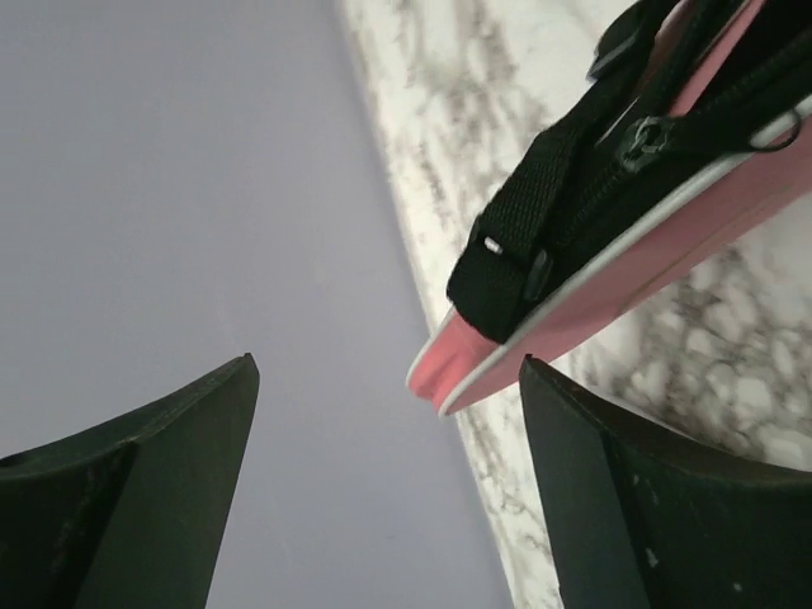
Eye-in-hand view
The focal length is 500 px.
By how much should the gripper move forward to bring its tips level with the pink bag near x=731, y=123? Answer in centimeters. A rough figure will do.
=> 4 centimeters from the fingertips.
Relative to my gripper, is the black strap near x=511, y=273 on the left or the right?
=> Right, judging by the image.
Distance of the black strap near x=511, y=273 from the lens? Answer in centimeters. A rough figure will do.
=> About 17 centimeters from the camera.
